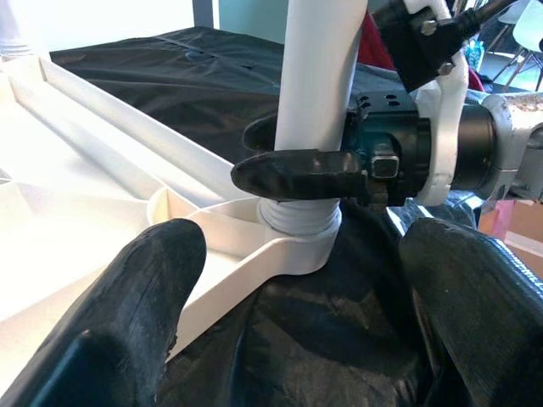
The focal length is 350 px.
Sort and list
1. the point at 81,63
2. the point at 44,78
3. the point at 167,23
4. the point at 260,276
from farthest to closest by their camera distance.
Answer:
the point at 167,23 → the point at 81,63 → the point at 44,78 → the point at 260,276

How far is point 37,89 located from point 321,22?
13.58 inches

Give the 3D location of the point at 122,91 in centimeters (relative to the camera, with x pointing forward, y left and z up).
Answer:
(41.0, 18.2, 12.9)

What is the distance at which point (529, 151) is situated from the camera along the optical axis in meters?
0.172

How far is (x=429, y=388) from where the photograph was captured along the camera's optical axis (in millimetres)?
177

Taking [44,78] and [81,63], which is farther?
[81,63]

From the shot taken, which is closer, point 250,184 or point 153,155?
point 250,184

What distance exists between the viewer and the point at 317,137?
0.610 ft

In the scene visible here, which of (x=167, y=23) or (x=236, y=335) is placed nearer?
(x=236, y=335)

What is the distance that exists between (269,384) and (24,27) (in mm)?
469

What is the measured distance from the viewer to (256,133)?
0.237 metres

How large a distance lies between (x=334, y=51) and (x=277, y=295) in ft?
0.451

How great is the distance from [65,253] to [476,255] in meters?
0.223

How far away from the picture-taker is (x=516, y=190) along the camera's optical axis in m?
0.185

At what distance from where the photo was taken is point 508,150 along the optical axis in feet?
0.555

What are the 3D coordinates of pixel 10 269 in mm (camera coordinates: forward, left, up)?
(203, 156, -40)

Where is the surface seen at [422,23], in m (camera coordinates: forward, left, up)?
(0.141, -0.059, 0.072)

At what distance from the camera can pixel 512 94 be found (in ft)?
0.582

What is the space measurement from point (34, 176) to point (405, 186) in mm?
268

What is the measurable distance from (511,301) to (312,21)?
0.137 meters

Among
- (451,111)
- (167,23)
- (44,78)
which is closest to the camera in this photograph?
(451,111)

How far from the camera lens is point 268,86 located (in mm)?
480

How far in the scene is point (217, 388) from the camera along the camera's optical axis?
0.540 ft
